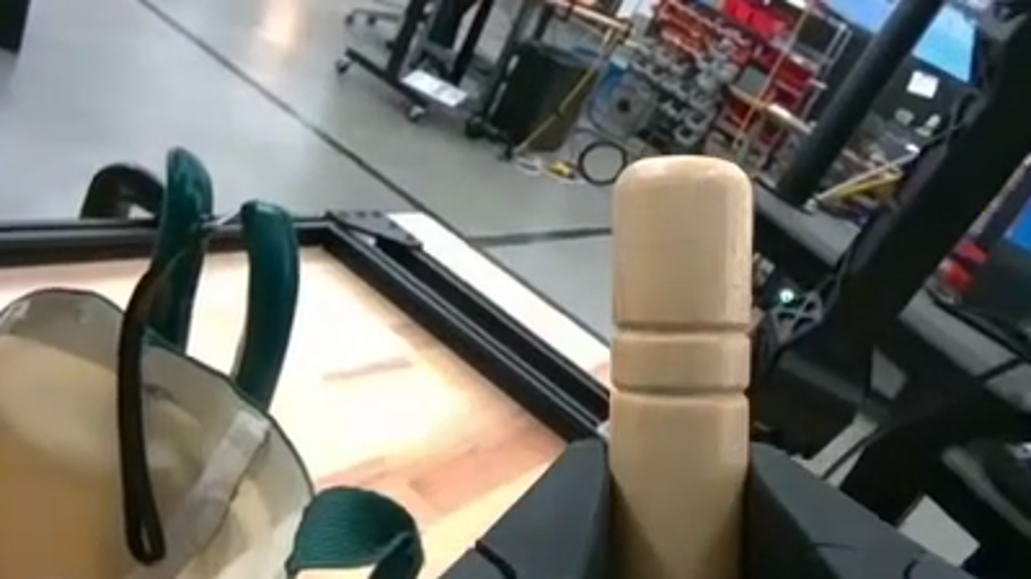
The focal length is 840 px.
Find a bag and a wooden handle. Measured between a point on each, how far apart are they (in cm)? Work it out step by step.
Bag: at (29, 456), depth ≈ 25.3 cm
Wooden handle: at (683, 208), depth ≈ 9.6 cm
Offset in the image plane ≈ 19.0 cm
Depth offset = 25.3 − 9.6 = 15.7 cm
Straight-line distance = √(offset in the image plane² + depth offset²) = √(19.0² + 15.7²) = 24.6 cm
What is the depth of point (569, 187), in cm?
446.6
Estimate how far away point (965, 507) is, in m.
0.78
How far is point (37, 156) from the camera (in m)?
2.31
